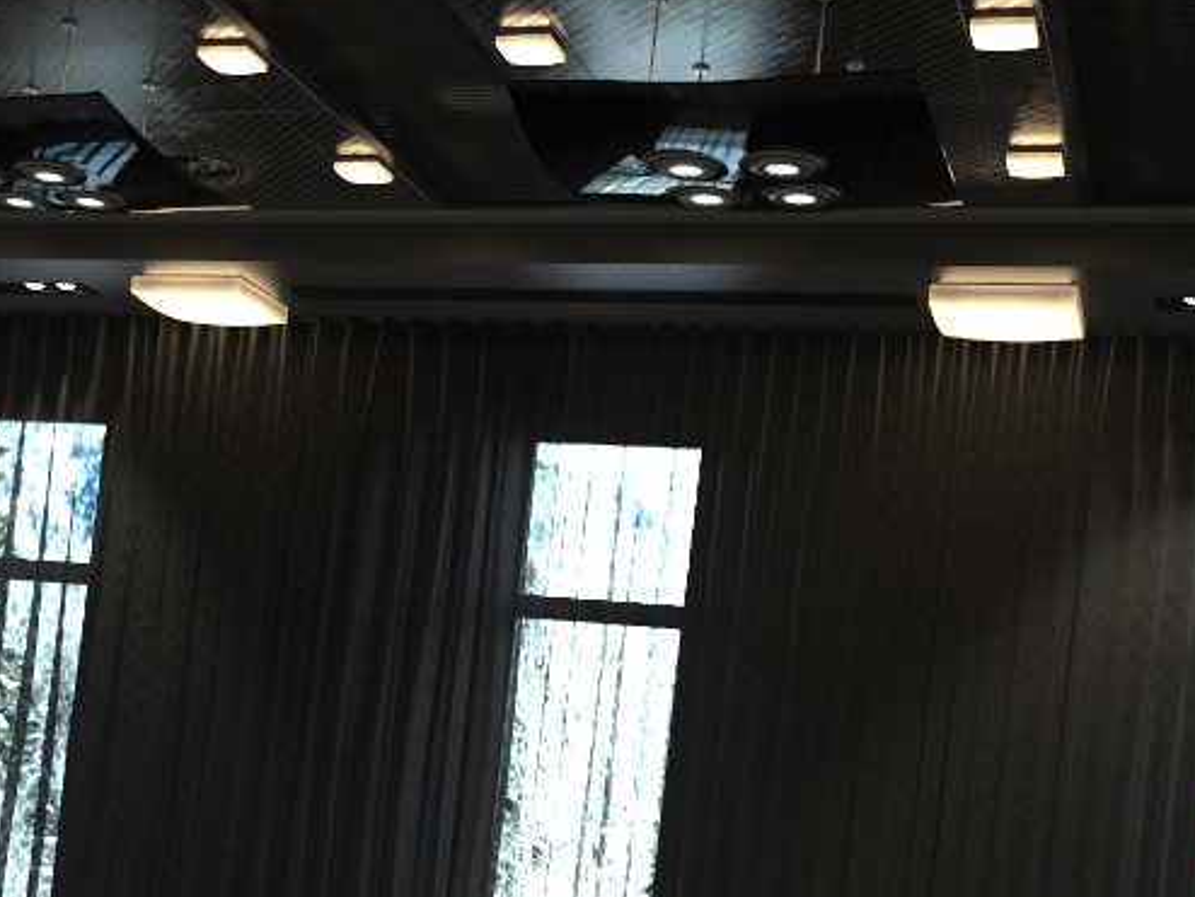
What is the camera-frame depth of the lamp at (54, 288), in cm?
938.2
